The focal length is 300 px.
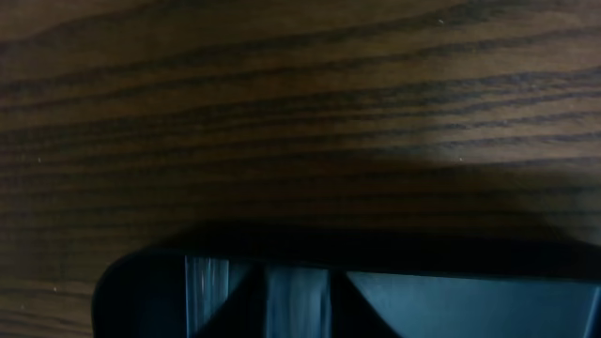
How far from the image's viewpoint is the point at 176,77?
0.384 ft

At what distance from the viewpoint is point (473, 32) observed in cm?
10.9

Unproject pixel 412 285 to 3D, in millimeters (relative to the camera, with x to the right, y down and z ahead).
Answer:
(46, 46, 119)

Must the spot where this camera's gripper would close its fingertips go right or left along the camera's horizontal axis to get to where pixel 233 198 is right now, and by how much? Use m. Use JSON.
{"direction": "left", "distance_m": 0.025}

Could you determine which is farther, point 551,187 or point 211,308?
point 551,187

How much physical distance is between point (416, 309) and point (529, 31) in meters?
0.112

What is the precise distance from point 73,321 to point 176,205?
0.079 m

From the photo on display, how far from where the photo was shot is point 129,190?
12.7 centimetres

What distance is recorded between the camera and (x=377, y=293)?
0.253 ft

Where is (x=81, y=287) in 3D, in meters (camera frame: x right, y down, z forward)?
(-0.097, 0.054, 0.137)

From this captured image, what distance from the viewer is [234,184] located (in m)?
0.123

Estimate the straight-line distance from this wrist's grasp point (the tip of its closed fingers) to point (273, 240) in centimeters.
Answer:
2.9

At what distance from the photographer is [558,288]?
0.114m

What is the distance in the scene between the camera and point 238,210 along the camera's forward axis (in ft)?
0.409

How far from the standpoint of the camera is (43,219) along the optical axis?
132 millimetres

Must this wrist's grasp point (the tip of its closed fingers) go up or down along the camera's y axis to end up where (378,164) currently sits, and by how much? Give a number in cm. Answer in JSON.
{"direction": "up", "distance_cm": 3.8}

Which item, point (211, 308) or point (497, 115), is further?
point (497, 115)

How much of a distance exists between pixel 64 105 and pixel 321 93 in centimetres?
10.4

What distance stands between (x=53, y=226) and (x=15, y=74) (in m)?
0.065

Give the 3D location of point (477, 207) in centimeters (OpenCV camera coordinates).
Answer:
(7.1, 1.5, 11.9)

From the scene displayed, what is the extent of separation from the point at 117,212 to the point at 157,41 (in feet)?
0.237

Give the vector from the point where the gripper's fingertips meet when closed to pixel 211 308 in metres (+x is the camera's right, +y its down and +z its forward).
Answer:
(-0.021, -0.001, -0.021)

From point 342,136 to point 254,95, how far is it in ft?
0.122

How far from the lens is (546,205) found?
0.383 ft
